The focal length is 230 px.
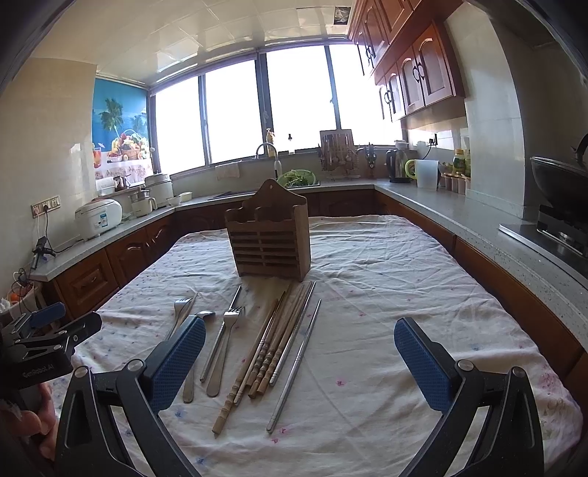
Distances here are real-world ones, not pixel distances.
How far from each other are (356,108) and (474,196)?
5.046ft

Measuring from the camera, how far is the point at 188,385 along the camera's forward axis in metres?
0.204

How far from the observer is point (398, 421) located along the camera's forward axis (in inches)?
5.66

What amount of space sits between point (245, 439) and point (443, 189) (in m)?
1.276

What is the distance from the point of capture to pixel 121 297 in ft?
1.309

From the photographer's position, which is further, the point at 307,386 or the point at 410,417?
the point at 307,386

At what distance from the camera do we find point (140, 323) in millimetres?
314

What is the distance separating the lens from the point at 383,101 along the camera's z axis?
1.472m

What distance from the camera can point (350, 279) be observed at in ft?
1.314

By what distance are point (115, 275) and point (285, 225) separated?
1108 mm

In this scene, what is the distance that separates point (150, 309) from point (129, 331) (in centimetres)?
6.9

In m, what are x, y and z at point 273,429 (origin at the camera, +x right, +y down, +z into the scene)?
(-0.023, 0.160, 0.157)

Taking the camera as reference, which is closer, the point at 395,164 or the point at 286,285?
the point at 286,285

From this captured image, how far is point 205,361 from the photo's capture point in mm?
242

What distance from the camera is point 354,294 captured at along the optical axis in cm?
35.4

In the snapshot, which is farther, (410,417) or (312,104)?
(312,104)

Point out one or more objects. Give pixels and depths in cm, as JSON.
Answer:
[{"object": "kettle", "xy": [398, 165], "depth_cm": 131.1}, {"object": "white flowered cloth", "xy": [386, 279], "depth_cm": 38.2}, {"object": "wooden utensil holder", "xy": [269, 238], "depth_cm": 40.2}]

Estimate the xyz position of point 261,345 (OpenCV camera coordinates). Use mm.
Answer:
(-46, 118, 264)
